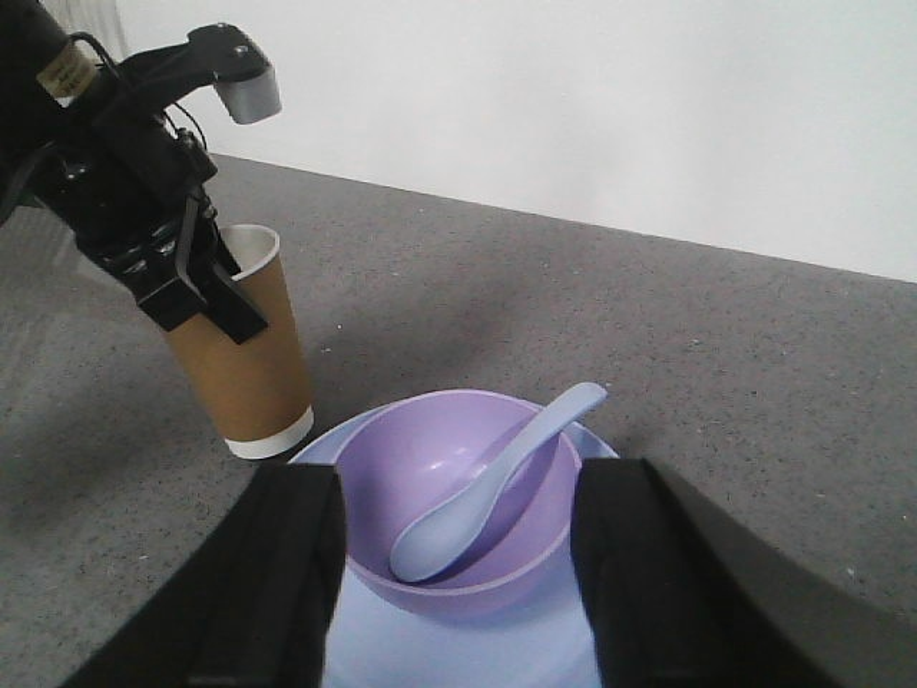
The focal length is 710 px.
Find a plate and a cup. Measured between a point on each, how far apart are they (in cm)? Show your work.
Plate: at (533, 644), depth ≈ 34.8 cm
Cup: at (252, 386), depth ≈ 41.0 cm
Gap in the image plane ≈ 19.6 cm
Depth gap = 41.0 - 34.8 = 6.2 cm
Distance = √(gap in the image plane² + depth gap²) = √(19.6² + 6.2²) = 20.6 cm
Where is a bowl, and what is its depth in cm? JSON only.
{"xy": [421, 447], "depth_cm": 42.4}
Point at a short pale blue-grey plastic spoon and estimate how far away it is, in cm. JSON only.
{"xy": [444, 531], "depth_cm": 38.6}
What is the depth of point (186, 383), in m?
0.556
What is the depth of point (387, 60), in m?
0.742
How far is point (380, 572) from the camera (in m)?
0.374
